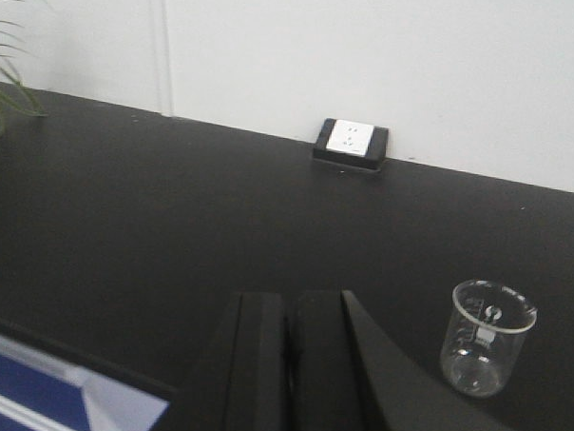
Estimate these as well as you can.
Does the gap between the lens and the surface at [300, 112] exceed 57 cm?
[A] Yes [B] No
A
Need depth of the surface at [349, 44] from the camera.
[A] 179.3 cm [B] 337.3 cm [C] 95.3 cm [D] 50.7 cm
C
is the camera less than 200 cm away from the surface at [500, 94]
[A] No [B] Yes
B
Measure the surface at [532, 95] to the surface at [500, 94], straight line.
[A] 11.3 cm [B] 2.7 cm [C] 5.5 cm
C
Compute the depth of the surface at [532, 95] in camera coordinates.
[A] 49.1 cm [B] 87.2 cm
B
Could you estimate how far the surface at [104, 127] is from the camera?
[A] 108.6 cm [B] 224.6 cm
A
